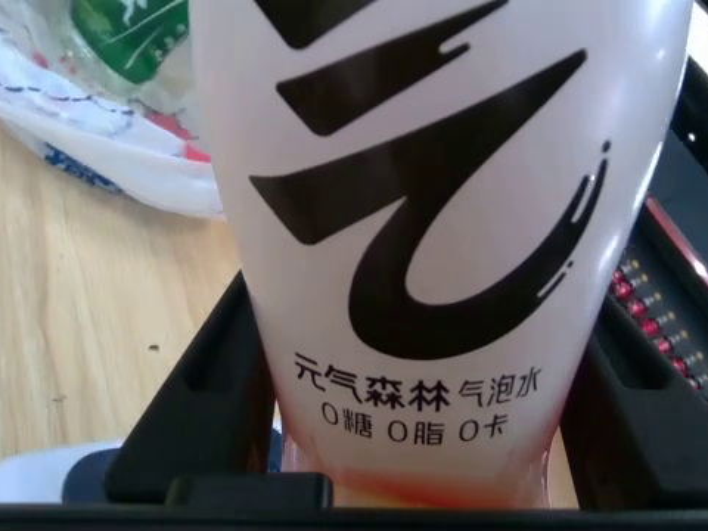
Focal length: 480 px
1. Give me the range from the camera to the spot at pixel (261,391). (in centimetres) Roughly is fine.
9 centimetres
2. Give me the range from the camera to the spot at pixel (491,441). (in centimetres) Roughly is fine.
8 centimetres
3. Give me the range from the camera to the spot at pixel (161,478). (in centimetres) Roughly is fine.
6 centimetres
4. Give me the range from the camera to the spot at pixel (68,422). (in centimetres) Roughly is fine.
21 centimetres
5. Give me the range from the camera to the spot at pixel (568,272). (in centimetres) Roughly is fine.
6 centimetres
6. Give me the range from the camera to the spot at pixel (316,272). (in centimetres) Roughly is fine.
7 centimetres
